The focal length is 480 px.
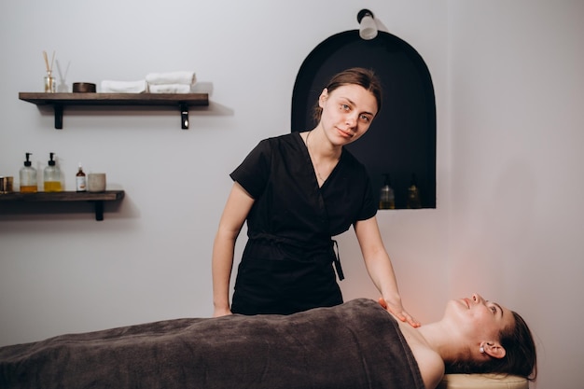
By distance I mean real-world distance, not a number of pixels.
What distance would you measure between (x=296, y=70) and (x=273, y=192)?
1.03 m

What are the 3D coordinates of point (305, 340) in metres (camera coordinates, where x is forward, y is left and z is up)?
(1.26, -0.04, -0.38)

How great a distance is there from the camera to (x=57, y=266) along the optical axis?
240cm

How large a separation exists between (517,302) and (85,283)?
1984 millimetres

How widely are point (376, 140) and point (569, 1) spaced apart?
1.19 meters

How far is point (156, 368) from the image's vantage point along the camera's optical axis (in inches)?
44.8

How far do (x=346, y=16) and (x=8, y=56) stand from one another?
168 centimetres

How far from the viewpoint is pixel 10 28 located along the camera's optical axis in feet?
7.64

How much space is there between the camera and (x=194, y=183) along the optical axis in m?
2.46

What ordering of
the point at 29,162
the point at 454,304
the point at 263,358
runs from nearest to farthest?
the point at 263,358
the point at 454,304
the point at 29,162

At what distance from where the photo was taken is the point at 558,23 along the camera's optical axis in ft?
5.32

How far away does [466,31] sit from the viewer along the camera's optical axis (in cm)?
239

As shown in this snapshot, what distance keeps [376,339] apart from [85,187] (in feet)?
5.33

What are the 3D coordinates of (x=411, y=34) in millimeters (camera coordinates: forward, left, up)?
(2553, -632, 842)

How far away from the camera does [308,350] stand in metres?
1.24

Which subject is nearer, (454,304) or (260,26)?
(454,304)

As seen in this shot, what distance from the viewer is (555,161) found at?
64.3 inches

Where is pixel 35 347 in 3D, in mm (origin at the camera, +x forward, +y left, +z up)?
(1195, 633, -378)

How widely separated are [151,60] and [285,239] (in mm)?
1281

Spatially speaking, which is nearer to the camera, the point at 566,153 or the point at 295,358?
the point at 295,358

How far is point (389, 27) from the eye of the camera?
2.54 m

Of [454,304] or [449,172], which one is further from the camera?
[449,172]

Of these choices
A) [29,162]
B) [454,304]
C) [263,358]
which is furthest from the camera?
[29,162]
